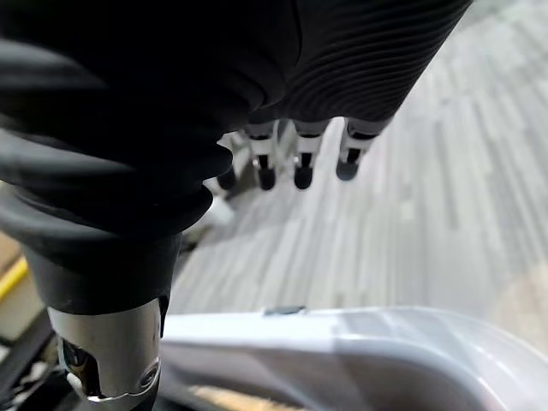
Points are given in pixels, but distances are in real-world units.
What is the distance between the spot at column 321, row 218 and the spot at column 479, row 125, measured point to point?
Around 546 mm

the spot at column 479, row 125 or the spot at column 380, row 353 nearer to camera
The spot at column 380, row 353

For this image, determine the depth of the spot at column 26, row 154.
Around 40 mm

